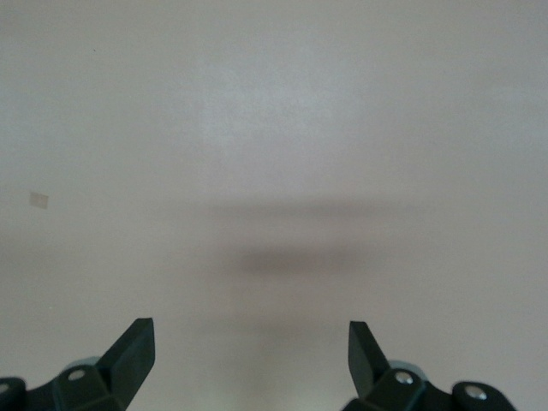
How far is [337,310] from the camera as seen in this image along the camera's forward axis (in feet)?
1.901

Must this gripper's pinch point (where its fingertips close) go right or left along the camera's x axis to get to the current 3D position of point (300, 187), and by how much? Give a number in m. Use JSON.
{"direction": "right", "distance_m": 0.050}

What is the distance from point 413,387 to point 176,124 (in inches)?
19.95

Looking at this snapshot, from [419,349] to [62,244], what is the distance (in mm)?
654

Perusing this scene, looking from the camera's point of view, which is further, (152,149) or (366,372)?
(152,149)

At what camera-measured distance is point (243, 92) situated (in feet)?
1.695

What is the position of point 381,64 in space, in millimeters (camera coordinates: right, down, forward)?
(162, -219, 508)

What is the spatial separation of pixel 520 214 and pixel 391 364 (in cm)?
34.0

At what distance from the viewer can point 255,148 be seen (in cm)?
53.2

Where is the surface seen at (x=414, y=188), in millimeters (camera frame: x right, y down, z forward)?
(227, -30, 541)

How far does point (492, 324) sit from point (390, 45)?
0.506 meters

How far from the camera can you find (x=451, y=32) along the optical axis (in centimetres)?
49.8

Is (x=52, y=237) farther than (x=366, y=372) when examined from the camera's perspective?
Yes

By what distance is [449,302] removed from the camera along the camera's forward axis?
0.575 meters

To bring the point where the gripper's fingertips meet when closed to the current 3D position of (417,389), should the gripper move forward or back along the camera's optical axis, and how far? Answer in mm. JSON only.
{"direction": "back", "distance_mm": 66}

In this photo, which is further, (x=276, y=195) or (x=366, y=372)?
(x=276, y=195)

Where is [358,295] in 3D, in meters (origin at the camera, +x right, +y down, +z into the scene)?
(0.143, 0.155, 0.574)

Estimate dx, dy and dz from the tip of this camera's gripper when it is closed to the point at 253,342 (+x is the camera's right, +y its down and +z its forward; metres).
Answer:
(-0.029, 0.182, 0.428)

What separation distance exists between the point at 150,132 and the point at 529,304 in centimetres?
70.9

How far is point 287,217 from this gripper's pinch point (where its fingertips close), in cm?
39.0

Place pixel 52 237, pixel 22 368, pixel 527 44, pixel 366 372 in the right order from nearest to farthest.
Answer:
1. pixel 366 372
2. pixel 527 44
3. pixel 52 237
4. pixel 22 368

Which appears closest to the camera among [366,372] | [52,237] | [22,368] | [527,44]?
[366,372]

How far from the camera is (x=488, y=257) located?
56.0 cm

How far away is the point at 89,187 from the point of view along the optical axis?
54.5 cm

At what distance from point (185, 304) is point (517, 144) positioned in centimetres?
61.3

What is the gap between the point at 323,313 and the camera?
1.905 feet

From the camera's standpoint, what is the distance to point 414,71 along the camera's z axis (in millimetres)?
509
